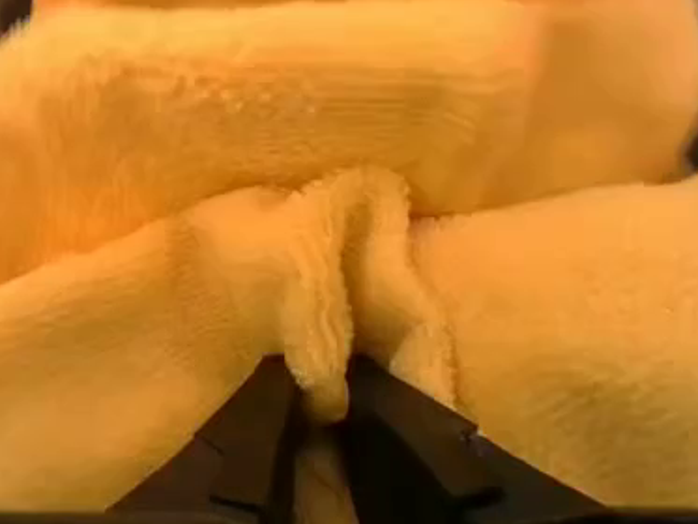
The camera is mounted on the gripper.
- Give me the range from the camera to the top yellow towel at (216,229). In centimetres, please. Roughly is fine.
= 10
- the depth at the spot at pixel (382,371) (centimetres)? Roughly is fine.
= 10
- Depth estimate for the spot at pixel (23,330), please. In centimetres, please. Roughly is fine.
= 8
- What's the depth of the spot at pixel (83,356) in this frame (centimetres)? Roughly is fine.
= 9
